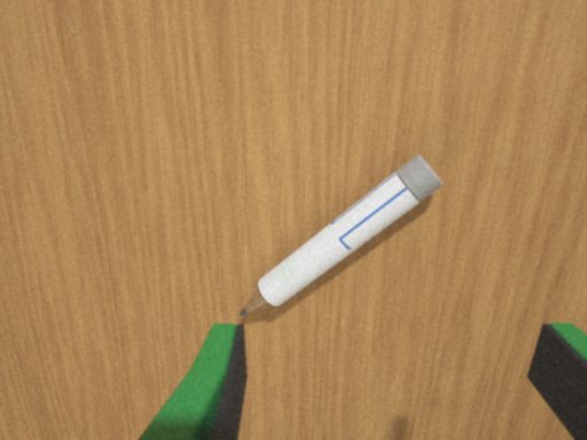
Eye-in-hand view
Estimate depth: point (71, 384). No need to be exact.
27 cm.
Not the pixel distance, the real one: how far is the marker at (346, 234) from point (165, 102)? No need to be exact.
11 cm.
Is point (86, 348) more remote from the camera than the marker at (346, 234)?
Yes.
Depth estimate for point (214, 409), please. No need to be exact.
8 cm.
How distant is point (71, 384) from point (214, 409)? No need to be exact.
25 cm.
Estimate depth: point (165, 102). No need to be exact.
19 cm.
